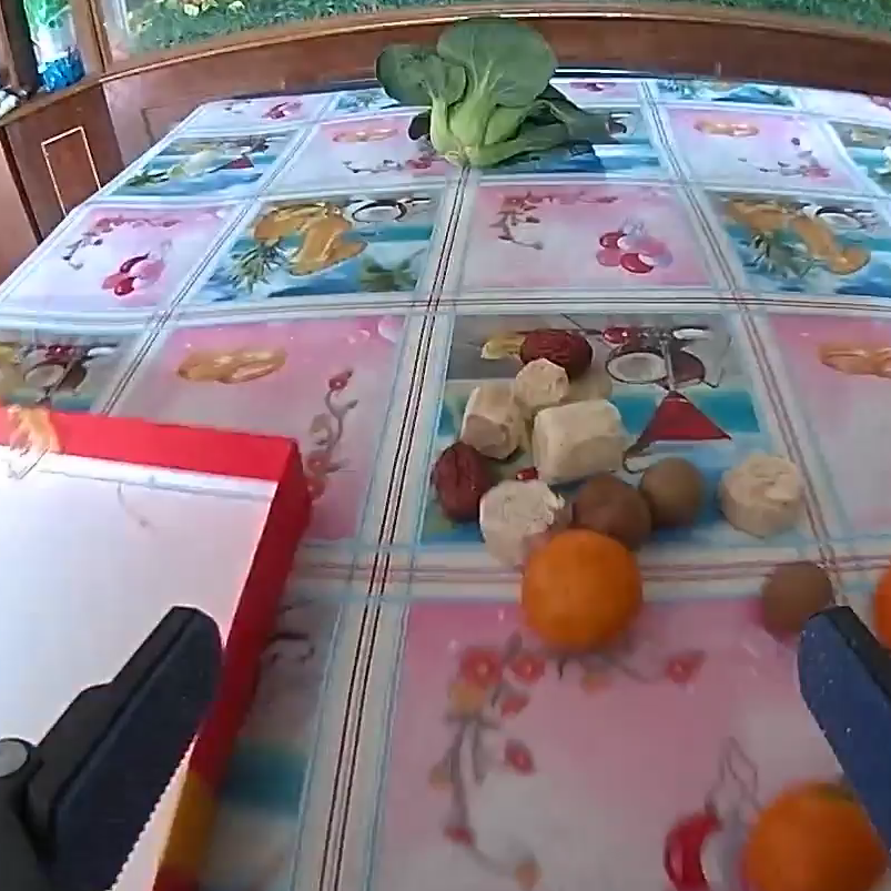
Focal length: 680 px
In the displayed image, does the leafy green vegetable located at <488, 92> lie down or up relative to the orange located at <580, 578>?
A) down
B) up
B)
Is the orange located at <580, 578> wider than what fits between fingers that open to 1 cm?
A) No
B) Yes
B)
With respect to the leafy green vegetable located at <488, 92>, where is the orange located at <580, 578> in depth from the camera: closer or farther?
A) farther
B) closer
B)
